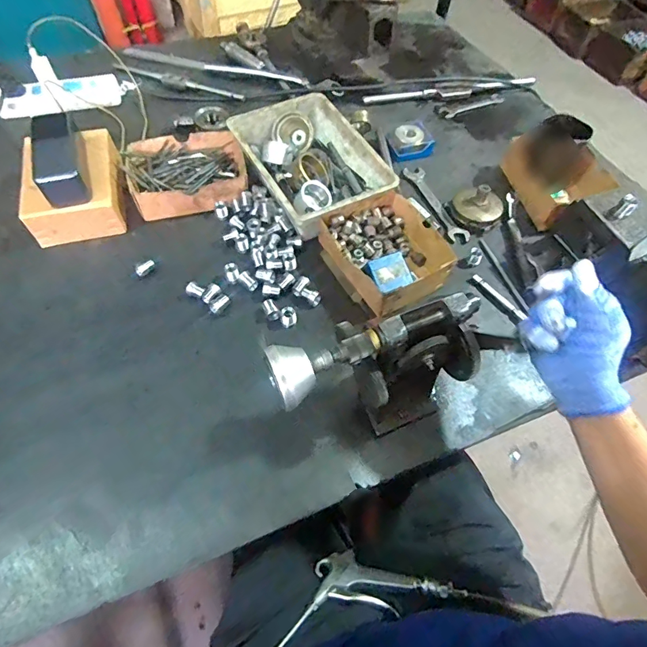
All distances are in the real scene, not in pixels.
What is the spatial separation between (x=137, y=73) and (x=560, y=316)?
869 mm

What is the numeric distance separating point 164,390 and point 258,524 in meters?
0.19

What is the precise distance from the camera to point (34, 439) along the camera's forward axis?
0.46 meters

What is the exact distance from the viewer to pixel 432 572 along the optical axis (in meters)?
0.53

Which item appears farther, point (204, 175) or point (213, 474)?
point (204, 175)

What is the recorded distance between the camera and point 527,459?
1.07 meters

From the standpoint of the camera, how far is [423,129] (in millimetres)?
748

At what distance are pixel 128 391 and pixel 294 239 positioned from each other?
0.996 feet

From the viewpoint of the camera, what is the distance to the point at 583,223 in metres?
0.55

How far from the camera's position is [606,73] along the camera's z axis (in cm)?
216.8

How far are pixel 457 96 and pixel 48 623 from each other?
1.00 meters

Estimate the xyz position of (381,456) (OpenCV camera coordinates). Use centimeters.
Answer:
(6.6, 14.9, 47.4)

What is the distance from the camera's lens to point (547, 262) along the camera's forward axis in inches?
25.31

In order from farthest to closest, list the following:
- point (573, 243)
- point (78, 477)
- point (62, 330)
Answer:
point (573, 243) → point (62, 330) → point (78, 477)

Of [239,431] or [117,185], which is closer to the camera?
[239,431]

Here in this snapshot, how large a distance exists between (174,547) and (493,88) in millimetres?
957

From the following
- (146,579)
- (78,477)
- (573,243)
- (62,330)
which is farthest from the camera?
(573,243)

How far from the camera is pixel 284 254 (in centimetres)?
59.3

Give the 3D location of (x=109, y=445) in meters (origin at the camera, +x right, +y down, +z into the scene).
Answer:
(-0.237, 0.136, 0.469)

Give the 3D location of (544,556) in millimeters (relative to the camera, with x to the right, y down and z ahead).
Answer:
(527, 555, 1006)

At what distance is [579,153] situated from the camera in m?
0.68

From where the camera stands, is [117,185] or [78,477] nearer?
[78,477]

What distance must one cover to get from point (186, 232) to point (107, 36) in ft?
5.97
